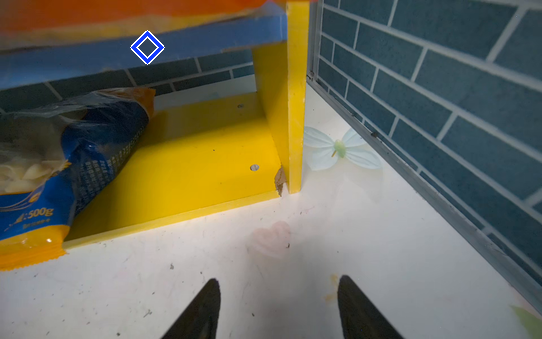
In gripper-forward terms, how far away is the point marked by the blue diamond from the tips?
Roughly 48 millimeters
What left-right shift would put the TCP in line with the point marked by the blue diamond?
Left by 61 millimeters
